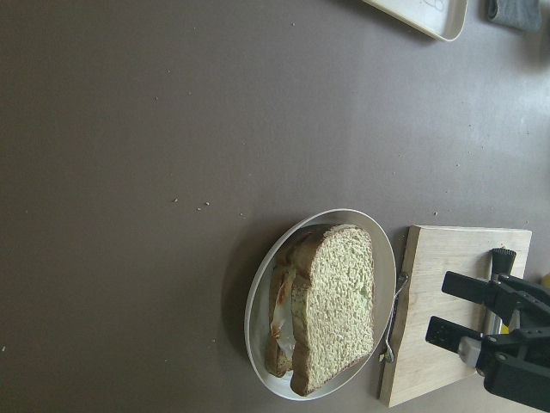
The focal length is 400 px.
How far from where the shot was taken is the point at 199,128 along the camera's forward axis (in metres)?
0.32

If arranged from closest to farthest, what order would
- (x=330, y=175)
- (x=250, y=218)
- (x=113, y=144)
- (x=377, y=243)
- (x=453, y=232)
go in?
(x=113, y=144) < (x=250, y=218) < (x=330, y=175) < (x=377, y=243) < (x=453, y=232)

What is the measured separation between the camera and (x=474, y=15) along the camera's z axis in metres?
0.51

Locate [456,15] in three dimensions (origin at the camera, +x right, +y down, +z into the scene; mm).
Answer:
(219, -233, 481)

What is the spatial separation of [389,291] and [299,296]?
16.6 centimetres

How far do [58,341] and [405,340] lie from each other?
39.7 cm

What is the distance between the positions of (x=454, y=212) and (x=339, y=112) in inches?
10.30

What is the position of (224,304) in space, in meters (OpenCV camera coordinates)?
(-0.045, 0.085, 0.359)

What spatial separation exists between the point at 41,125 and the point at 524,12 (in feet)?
2.10

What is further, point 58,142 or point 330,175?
point 330,175

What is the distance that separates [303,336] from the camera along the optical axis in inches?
13.41

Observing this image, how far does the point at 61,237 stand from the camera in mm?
273

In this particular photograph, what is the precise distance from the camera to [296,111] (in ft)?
1.22

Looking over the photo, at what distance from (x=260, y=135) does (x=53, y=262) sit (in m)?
0.19

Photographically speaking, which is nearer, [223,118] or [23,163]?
[23,163]

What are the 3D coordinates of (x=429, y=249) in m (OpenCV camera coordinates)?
(0.195, 0.052, 0.507)

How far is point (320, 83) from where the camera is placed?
384 millimetres

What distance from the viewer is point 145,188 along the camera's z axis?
30.2 centimetres

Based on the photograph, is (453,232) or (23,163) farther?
(453,232)

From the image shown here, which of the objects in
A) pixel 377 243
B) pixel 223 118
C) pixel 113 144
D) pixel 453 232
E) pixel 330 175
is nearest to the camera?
pixel 113 144

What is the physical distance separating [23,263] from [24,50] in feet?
0.44

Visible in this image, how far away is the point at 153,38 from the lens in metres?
0.29

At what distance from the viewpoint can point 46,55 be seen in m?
0.25
